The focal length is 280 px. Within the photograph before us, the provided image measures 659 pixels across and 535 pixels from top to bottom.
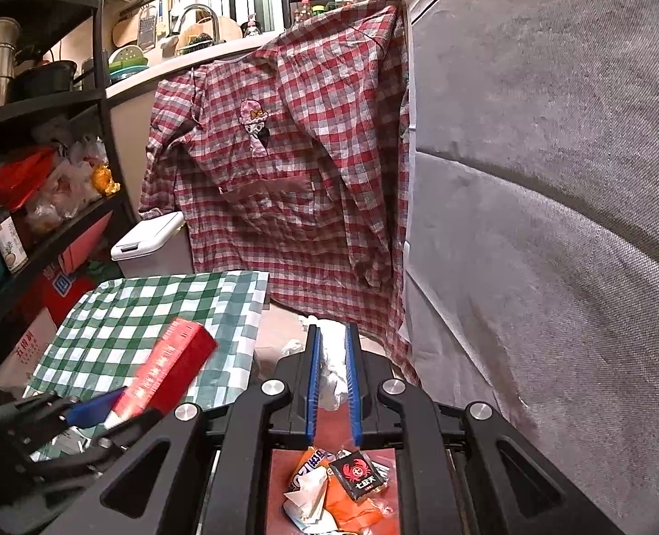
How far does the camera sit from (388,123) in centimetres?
41.6

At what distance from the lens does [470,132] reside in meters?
0.218

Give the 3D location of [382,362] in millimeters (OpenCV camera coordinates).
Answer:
(19, 33, 94)

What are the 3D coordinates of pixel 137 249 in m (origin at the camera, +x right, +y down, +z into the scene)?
(-0.510, -0.048, 0.625)

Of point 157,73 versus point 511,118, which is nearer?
point 511,118

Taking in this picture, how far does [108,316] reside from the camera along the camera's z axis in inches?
16.95

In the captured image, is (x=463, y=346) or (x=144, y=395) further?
(x=463, y=346)

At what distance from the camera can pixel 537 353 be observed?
155 millimetres

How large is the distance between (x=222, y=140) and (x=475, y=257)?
2.245 feet

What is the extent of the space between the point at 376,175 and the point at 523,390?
0.374 metres

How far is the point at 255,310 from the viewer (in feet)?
1.441

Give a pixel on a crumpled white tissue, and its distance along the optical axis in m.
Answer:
(332,369), 0.112 m

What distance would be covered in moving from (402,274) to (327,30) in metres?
0.495

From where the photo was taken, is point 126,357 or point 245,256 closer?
point 126,357

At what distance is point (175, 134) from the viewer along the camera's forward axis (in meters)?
0.652

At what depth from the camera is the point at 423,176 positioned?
35.5cm

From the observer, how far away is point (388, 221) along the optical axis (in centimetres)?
49.3
